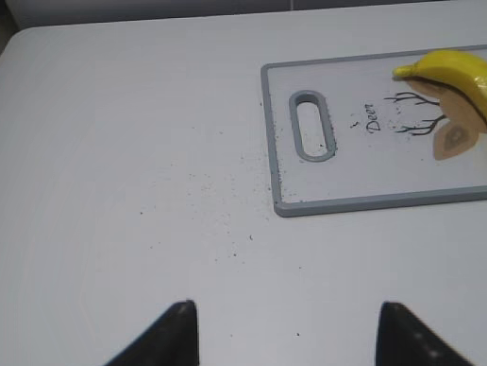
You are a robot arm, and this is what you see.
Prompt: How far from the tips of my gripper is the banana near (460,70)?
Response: 43.8 cm

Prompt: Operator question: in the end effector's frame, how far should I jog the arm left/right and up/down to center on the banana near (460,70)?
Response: 18.0 cm to the right; 4.3 cm up

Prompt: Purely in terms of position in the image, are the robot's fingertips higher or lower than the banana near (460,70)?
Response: lower

